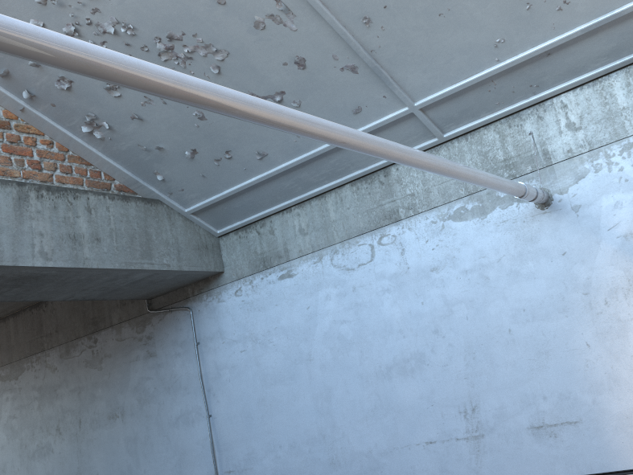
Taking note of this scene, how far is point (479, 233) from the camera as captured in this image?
5348 millimetres

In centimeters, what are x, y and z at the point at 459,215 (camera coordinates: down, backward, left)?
(-17, -545, -110)

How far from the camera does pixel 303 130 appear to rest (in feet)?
9.15

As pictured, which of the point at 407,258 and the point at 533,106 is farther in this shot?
the point at 407,258

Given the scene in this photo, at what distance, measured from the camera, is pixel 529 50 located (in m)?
4.73

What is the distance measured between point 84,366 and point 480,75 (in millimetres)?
5546

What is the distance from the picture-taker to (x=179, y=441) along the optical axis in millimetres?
7132

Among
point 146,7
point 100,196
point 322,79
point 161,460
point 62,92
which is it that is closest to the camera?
point 146,7

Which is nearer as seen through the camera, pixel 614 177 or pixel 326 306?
pixel 614 177

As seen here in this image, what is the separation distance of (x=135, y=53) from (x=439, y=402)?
3.42m

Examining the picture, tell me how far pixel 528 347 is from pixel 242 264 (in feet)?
9.31

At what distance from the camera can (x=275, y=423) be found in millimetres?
6420

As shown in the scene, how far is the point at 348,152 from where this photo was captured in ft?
19.0

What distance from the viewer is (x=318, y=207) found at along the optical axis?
247 inches

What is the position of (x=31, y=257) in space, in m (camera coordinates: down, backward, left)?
(0.15, -5.32, 2.10)

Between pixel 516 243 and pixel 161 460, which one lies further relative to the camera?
pixel 161 460

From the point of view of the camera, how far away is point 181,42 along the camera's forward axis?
16.2 feet

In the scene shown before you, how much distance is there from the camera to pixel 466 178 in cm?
399

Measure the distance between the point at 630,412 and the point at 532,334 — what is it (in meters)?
0.80

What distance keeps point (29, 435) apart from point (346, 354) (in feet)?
15.5

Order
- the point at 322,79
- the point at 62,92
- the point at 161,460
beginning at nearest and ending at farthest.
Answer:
1. the point at 322,79
2. the point at 62,92
3. the point at 161,460

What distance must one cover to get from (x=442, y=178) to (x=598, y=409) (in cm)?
201

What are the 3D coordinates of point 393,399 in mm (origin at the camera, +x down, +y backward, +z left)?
(1284, -5712, -615)
